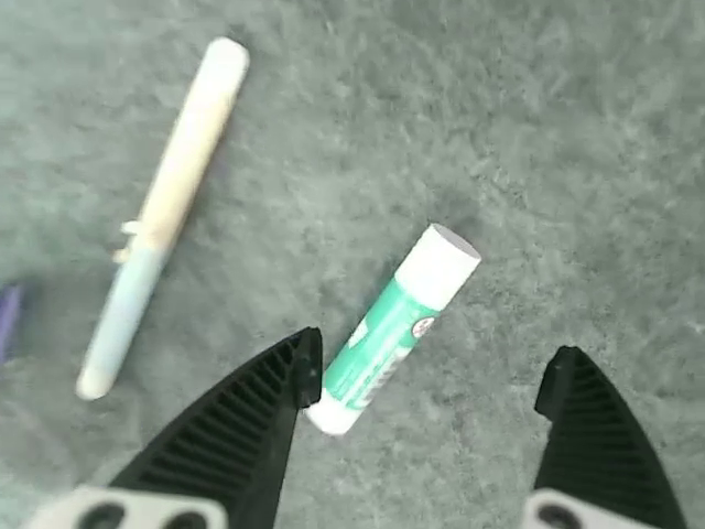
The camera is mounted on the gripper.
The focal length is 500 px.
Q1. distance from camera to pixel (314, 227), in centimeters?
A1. ~18 centimeters

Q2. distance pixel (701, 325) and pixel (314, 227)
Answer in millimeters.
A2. ~138 millimeters

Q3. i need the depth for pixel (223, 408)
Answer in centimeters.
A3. ~10 centimeters

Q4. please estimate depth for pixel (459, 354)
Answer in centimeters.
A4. ~19 centimeters

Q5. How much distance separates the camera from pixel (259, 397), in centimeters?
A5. ~10 centimeters

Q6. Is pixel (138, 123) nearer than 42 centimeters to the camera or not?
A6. yes

